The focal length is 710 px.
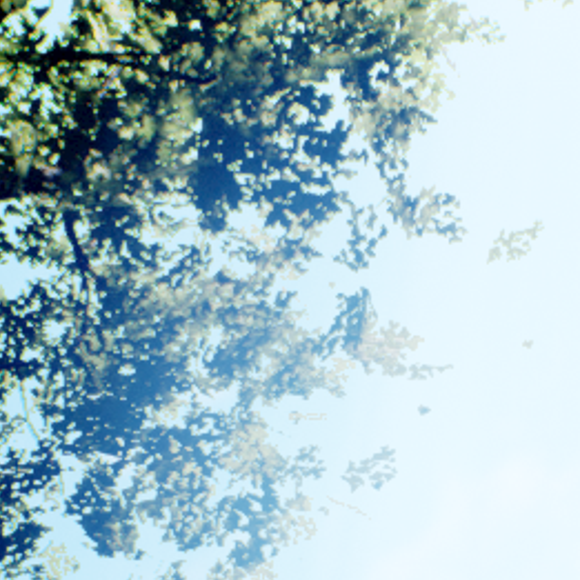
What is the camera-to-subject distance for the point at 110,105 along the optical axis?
15.2 ft

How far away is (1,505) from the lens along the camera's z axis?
39.6 ft

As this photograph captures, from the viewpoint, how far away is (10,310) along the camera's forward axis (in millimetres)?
10307

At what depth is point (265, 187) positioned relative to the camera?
666 cm

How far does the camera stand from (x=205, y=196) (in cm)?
668

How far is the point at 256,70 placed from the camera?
19.2 ft

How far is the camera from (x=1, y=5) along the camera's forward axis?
598 cm
